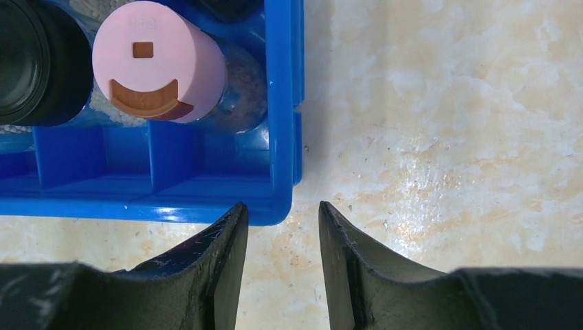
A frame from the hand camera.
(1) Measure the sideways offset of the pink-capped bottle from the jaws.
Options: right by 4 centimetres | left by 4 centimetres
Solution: left by 4 centimetres
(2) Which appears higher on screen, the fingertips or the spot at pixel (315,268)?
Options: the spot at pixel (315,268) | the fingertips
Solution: the fingertips
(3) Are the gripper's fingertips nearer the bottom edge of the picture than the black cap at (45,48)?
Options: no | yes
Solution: yes
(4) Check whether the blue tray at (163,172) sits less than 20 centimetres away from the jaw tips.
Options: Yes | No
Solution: Yes
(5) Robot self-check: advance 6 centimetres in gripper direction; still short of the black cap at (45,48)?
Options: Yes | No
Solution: No
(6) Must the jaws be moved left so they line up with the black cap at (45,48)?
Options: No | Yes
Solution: Yes
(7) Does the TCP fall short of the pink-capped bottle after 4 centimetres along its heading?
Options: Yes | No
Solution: No
